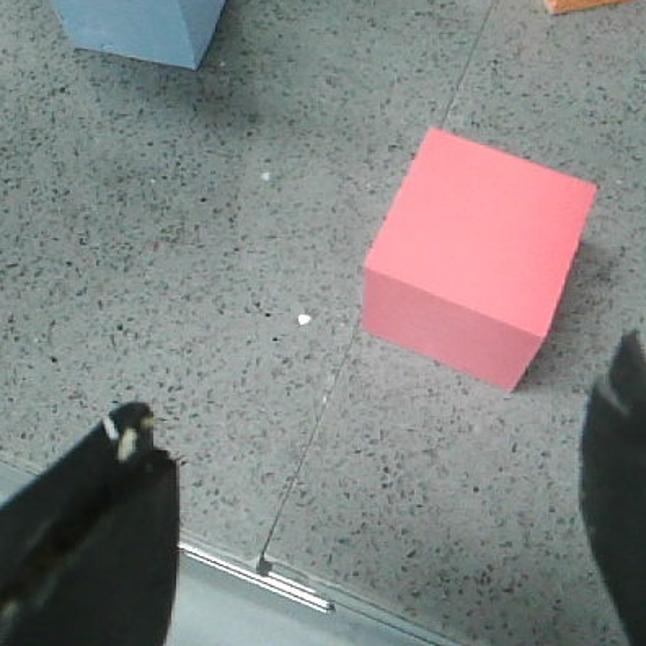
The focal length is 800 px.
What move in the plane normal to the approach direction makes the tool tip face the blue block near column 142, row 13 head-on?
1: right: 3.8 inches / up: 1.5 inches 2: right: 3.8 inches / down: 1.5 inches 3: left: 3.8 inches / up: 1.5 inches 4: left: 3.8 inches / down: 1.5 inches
3: left: 3.8 inches / up: 1.5 inches
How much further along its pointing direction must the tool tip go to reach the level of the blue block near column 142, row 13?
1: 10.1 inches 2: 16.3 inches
1: 10.1 inches
